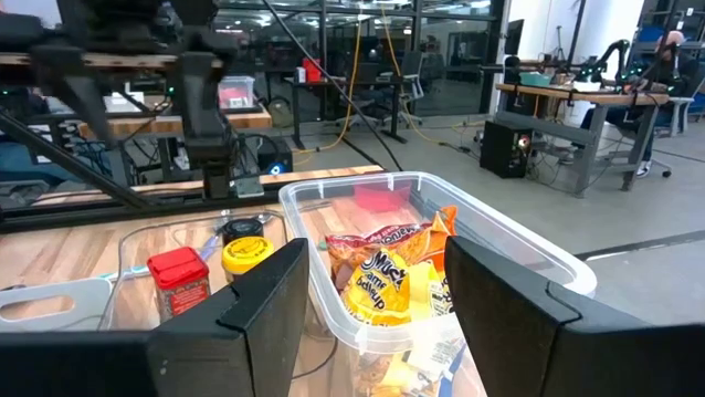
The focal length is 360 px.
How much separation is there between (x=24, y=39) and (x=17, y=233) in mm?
497

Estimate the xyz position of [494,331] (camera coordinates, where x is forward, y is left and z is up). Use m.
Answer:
(0.085, -0.033, -0.031)

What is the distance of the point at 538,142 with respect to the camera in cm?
333.2

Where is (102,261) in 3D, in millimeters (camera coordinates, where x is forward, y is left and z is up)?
(516, 363, -91)

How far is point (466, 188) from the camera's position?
312.9 centimetres

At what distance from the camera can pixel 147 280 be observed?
0.47m

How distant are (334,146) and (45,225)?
135.06 inches

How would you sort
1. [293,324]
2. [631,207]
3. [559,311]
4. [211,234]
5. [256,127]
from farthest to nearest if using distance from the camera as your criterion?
[631,207] → [256,127] → [211,234] → [293,324] → [559,311]

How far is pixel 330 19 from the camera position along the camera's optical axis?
424.9 cm

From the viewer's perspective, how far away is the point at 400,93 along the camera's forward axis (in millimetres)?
4855

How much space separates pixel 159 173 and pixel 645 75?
12.515ft

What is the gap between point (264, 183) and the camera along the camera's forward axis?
779 mm

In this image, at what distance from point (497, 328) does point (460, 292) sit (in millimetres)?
23

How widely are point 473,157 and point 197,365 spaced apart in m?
4.15

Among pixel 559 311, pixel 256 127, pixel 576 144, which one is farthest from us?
pixel 576 144

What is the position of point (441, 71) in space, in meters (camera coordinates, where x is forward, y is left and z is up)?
(5.009, -1.235, 1.767)

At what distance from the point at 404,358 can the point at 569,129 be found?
10.979ft

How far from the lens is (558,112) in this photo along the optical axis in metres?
3.27

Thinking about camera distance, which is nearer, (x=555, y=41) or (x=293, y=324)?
(x=293, y=324)

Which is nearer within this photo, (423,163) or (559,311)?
(559,311)

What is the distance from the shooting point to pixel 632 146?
305.0 centimetres

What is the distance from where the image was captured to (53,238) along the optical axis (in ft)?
1.88

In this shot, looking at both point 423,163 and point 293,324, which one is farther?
point 423,163
